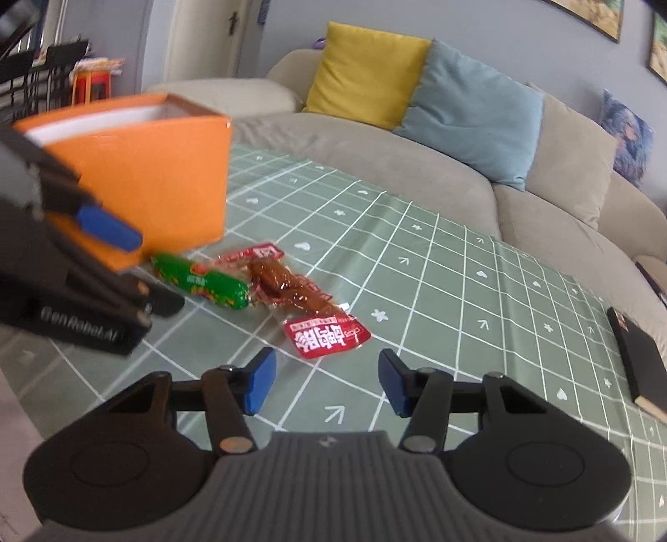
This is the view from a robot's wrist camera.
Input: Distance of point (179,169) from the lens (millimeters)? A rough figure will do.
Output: 207
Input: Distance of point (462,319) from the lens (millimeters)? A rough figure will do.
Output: 265
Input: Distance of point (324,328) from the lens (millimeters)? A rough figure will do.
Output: 200
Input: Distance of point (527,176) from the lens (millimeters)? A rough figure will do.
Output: 803
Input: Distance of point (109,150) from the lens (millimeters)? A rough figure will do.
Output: 158
